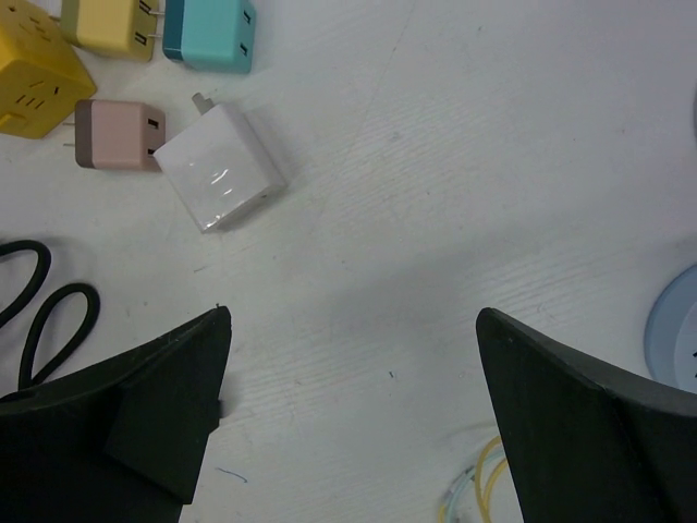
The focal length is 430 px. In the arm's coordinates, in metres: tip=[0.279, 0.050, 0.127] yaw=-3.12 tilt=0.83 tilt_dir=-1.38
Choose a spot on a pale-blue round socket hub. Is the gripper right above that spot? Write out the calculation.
Pale-blue round socket hub: at (671, 326)
Where the gripper would land: (388, 286)
Offset right in the image ≈ 0.158 m
Offset up in the image ≈ -0.019 m
Image right, in the arm's axes = (cos(yaw), sin(yaw)) = (cos(-3.12), sin(-3.12)) = (-1.000, -0.022)
Image up, in the arm's axes = (-sin(yaw), cos(yaw)) = (0.022, -1.000)
Move = offset right × image right + offset up × image up = 0.158 × (-1.000, -0.022) + (-0.019) × (0.022, -1.000) = (-0.158, 0.016) m
Target = tip + move = (0.279, 0.050) + (-0.158, 0.016) = (0.121, 0.066) m
Length of the move = √((-0.158)² + 0.016²) = 0.159 m
Lined up (within 0.02 m)? 0.159 ≥ 0.02, so no
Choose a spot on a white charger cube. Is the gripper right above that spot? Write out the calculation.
White charger cube: at (219, 166)
Where the gripper would land: (388, 286)
Offset right in the image ≈ -0.094 m
Offset up in the image ≈ 0.070 m
Image right, in the arm's axes = (cos(yaw), sin(yaw)) = (cos(-3.12), sin(-3.12)) = (-1.000, -0.022)
Image up, in the arm's axes = (-sin(yaw), cos(yaw)) = (0.022, -1.000)
Move = offset right × image right + offset up × image up = -0.094 × (-1.000, -0.022) + 0.070 × (0.022, -1.000) = (0.096, -0.068) m
Target = tip + move = (0.279, 0.050) + (0.096, -0.068) = (0.375, -0.018) m
Length of the move = √(0.096² + (-0.068)²) = 0.118 m
Lined up (within 0.02 m)? 0.118 ≥ 0.02, so no
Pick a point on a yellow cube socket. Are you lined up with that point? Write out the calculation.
Yellow cube socket: at (112, 27)
Where the gripper would land: (388, 286)
Offset right in the image ≈ -0.157 m
Offset up in the image ≈ 0.150 m
Image right, in the arm's axes = (cos(yaw), sin(yaw)) = (cos(-3.12), sin(-3.12)) = (-1.000, -0.022)
Image up, in the arm's axes = (-sin(yaw), cos(yaw)) = (0.022, -1.000)
Move = offset right × image right + offset up × image up = -0.157 × (-1.000, -0.022) + 0.150 × (0.022, -1.000) = (0.160, -0.147) m
Target = tip + move = (0.279, 0.050) + (0.160, -0.147) = (0.439, -0.097) m
Length of the move = √(0.160² + (-0.147)²) = 0.217 m
Lined up (within 0.02 m)? 0.217 ≥ 0.02, so no
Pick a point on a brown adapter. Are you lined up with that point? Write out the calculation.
Brown adapter: at (120, 135)
Where the gripper would land: (388, 286)
Offset right in the image ≈ -0.156 m
Offset up in the image ≈ 0.089 m
Image right, in the arm's axes = (cos(yaw), sin(yaw)) = (cos(-3.12), sin(-3.12)) = (-1.000, -0.022)
Image up, in the arm's axes = (-sin(yaw), cos(yaw)) = (0.022, -1.000)
Move = offset right × image right + offset up × image up = -0.156 × (-1.000, -0.022) + 0.089 × (0.022, -1.000) = (0.158, -0.086) m
Target = tip + move = (0.279, 0.050) + (0.158, -0.086) = (0.437, -0.036) m
Length of the move = √(0.158² + (-0.086)²) = 0.180 m
Lined up (within 0.02 m)? 0.180 ≥ 0.02, so no
